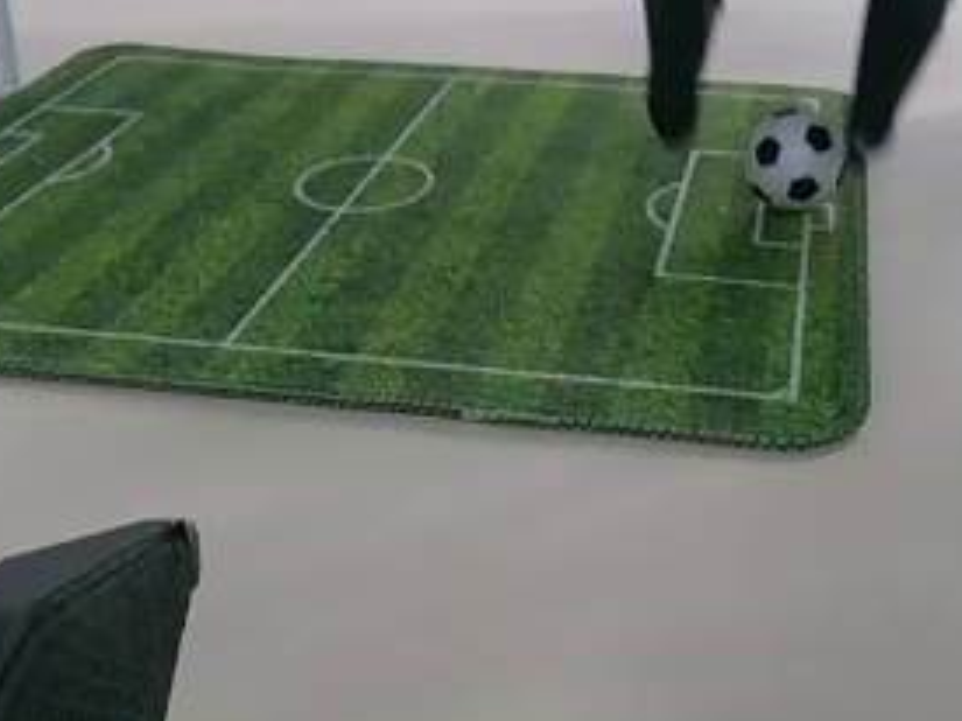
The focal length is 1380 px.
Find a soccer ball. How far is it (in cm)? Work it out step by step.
Location: (799, 155)
Endpoints: (795, 110), (795, 208)
Apparent size = 208 - 110 = 98 px
True size ≈ 2.2 cm
Depth = focal length * true size / apparent size = 1380 * 2.2 / 98 = 31.0 cm
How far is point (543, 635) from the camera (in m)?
0.19
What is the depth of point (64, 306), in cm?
26.7
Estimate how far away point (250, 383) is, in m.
0.24
